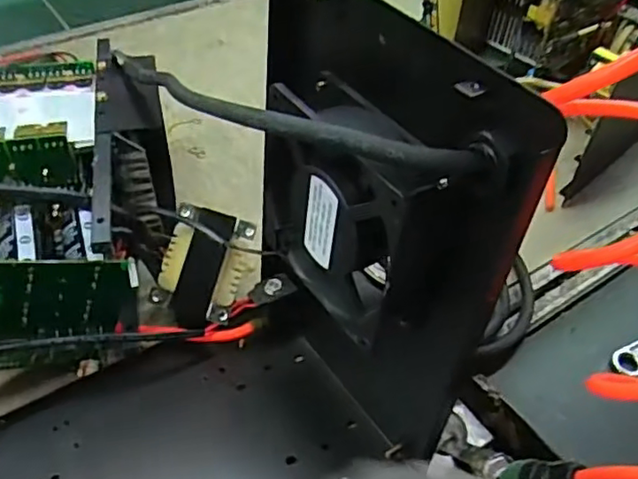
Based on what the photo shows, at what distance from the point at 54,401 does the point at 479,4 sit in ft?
2.070

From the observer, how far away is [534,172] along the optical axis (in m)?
0.262

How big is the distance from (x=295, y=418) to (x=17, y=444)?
198 millimetres

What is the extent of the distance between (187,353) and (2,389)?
142 mm

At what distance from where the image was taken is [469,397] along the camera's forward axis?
498 millimetres

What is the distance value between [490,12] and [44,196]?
591mm

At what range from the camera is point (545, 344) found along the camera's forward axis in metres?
0.528

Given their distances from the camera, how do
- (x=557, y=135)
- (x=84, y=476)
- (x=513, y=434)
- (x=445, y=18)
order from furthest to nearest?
(x=445, y=18)
(x=513, y=434)
(x=84, y=476)
(x=557, y=135)

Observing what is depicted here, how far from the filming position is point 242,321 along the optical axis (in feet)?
1.625

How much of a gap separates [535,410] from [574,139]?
38.2cm

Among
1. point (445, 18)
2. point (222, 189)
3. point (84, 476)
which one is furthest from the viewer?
point (445, 18)

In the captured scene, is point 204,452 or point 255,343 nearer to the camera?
point 204,452

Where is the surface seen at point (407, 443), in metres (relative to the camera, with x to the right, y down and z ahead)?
(0.062, 0.144, 0.439)

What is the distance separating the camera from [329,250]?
1.172ft

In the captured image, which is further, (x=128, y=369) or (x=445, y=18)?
(x=445, y=18)

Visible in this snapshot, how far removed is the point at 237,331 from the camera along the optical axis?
0.501m

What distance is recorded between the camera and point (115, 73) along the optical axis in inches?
21.41

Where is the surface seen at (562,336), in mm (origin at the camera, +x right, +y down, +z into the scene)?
(209, 84, 534)

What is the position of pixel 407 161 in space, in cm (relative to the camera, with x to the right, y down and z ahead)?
(4.0, -3.5, 28.0)

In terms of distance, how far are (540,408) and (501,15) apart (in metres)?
0.507

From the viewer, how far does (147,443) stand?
448mm

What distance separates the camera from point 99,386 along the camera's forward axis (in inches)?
18.85

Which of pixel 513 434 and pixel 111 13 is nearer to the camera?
pixel 513 434
